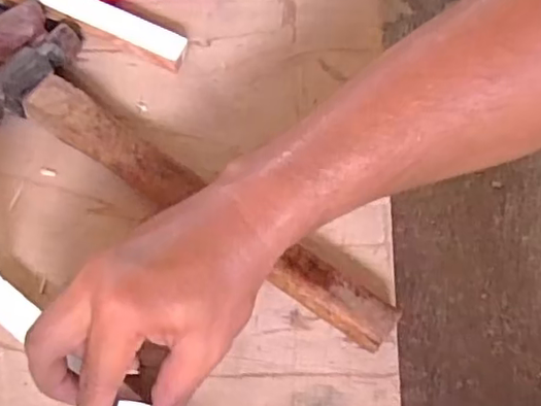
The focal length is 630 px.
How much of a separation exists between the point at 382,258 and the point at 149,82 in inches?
8.00

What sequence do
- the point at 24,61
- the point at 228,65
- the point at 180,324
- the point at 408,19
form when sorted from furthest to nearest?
the point at 408,19
the point at 228,65
the point at 24,61
the point at 180,324

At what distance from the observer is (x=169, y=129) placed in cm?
43.6

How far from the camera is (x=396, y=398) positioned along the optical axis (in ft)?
1.229

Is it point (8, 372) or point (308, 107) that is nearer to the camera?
point (8, 372)

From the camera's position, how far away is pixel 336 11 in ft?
1.631

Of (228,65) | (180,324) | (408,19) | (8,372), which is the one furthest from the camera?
(408,19)

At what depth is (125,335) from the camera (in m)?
0.295

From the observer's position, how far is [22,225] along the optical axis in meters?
0.388

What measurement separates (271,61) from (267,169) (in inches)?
6.52

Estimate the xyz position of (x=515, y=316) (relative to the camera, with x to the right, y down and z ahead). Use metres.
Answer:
(0.431, 0.204, 1.192)

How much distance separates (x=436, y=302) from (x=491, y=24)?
920 mm

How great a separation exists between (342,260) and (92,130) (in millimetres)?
182

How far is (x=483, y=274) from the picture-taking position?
3.969 ft

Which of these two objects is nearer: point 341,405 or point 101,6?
point 341,405

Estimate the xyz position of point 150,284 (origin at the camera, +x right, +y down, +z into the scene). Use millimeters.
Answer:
(-57, 39, 295)

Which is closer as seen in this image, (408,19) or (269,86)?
(269,86)

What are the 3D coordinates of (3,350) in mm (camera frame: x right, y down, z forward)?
(-160, 89, 359)

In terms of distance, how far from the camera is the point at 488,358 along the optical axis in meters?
1.148

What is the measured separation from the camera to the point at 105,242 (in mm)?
396

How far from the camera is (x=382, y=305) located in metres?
0.376

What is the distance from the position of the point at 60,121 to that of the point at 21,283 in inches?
4.35

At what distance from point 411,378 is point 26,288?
0.863 meters
